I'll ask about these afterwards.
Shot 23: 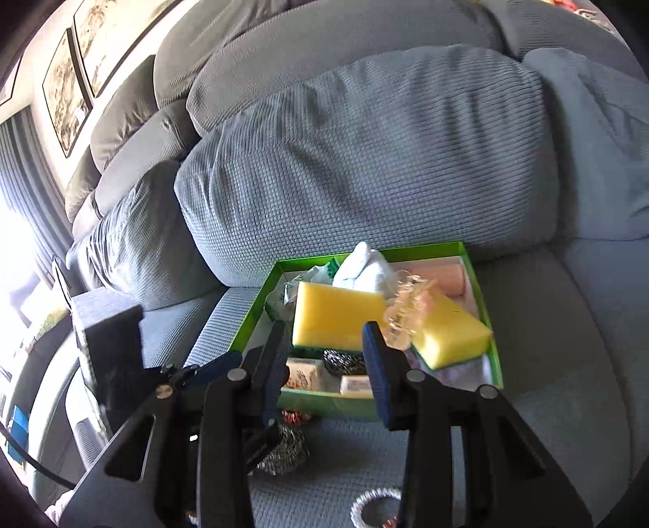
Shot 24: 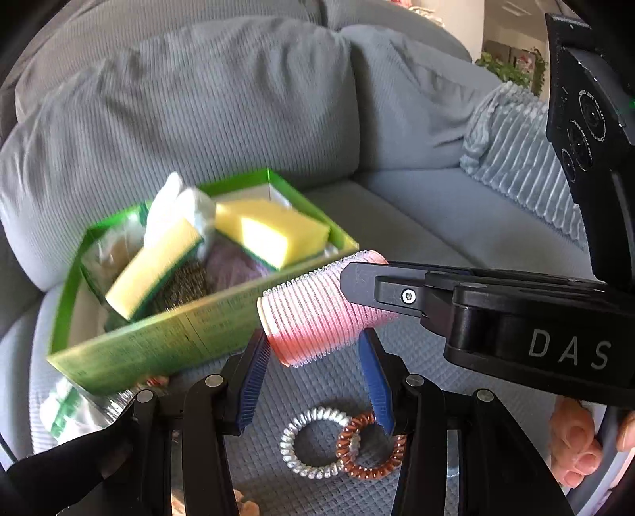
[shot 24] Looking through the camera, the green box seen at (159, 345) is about 14.1 centimeters away.
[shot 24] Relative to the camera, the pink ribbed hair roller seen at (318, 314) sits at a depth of 11.1 centimeters.
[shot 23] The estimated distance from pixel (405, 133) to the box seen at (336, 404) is 30.1 centimeters.
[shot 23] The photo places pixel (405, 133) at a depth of 26.2 centimeters.
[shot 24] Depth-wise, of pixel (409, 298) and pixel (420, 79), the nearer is pixel (409, 298).
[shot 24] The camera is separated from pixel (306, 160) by 33.8 centimeters.
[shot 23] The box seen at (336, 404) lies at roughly 19.6 centimeters from the camera.
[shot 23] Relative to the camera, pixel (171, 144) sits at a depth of 49.8 centimeters.
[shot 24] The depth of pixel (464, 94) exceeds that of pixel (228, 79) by 18.7 centimeters.
